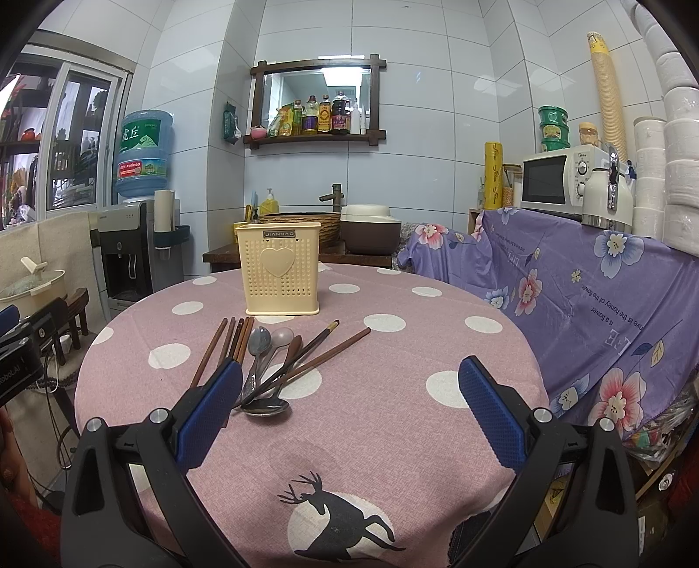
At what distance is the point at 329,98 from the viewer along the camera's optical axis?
122.9cm

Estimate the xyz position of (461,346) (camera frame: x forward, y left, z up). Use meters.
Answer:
(0.363, -0.165, -0.094)

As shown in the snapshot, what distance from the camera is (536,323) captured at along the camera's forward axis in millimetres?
654

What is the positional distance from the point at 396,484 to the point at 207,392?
0.16 m

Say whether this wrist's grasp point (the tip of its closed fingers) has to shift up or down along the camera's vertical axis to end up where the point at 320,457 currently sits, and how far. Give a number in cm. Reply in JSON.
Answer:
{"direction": "down", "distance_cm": 10.6}

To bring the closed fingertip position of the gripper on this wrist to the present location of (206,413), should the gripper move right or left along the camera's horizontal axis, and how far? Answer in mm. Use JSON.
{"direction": "left", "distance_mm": 49}

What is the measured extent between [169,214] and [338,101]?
0.97 m

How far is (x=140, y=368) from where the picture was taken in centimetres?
26.3

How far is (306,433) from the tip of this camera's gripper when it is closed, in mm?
134

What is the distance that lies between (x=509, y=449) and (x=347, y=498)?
14.3 centimetres

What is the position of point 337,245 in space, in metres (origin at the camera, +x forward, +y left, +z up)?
(1.189, 0.053, 0.164)

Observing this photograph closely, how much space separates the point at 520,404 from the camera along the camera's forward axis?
0.07 metres

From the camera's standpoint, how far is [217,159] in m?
1.06

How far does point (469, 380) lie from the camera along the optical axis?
0.318 ft

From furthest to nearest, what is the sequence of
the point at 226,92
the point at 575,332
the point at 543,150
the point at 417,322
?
the point at 226,92 → the point at 543,150 → the point at 575,332 → the point at 417,322

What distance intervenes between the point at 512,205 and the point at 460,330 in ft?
3.29

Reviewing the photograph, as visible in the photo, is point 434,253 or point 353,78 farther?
point 353,78

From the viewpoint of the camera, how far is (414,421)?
8.88 inches

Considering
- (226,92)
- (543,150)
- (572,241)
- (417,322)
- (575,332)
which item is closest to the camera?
(417,322)

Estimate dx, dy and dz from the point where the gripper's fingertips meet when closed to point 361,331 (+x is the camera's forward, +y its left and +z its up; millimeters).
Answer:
(271, -17, -38)

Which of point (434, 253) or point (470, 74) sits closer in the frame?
point (434, 253)

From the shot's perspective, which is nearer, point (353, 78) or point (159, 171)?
point (159, 171)

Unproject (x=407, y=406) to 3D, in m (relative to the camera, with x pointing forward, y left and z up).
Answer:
(0.247, -0.059, -0.126)

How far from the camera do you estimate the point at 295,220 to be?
998mm

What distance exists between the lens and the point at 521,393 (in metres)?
0.25

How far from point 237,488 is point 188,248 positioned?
3.920 ft

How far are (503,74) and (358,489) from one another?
1827 mm
